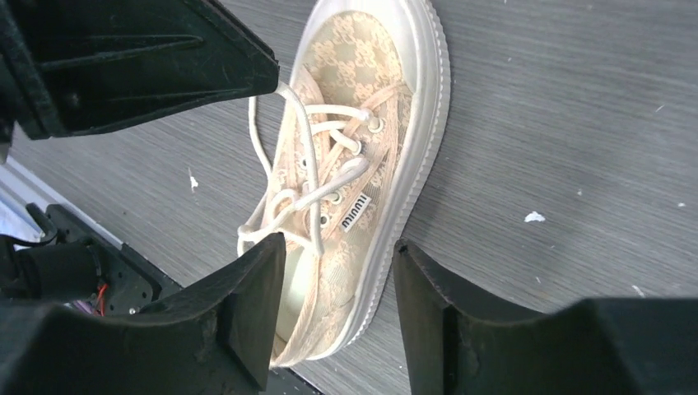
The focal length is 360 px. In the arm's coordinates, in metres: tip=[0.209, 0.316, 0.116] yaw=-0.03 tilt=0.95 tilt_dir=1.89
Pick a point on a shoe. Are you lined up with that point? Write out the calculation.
Shoe: pixel (367, 92)
Where the gripper would land if lowered straight down: (388, 232)
Offset right in the picture ≈ -0.014 m
Offset up in the picture ≈ 0.084 m
Picture right, in the arm's axes = (cos(yaw), sin(yaw)) = (cos(-0.03), sin(-0.03)) = (1.000, -0.030)
Picture up, in the arm's axes = (-sin(yaw), cos(yaw)) = (0.030, 1.000)
Move = offset right × picture right + offset up × picture up = -0.014 × (1.000, -0.030) + 0.084 × (0.030, 1.000) = (-0.011, 0.084) m
New position = tip + move = (0.209, 0.316) + (-0.011, 0.084) = (0.198, 0.400) m
Distance to move = √((-0.011)² + 0.084²) = 0.085 m
Lined up (within 0.02 m)? 0.085 ≥ 0.02, so no
